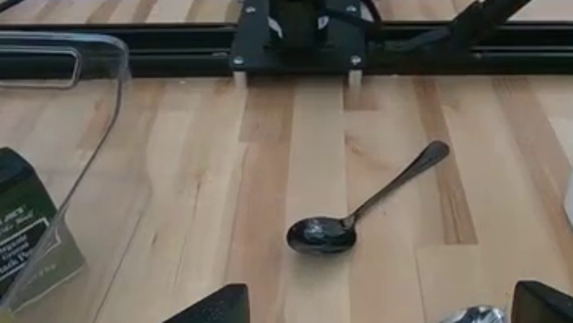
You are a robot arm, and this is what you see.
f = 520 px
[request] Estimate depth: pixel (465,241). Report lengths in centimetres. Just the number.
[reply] 33.4
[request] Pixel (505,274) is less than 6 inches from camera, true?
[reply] no
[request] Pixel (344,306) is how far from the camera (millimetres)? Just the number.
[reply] 301
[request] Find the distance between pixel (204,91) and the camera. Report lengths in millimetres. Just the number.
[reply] 499
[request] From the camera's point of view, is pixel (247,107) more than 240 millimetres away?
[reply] yes
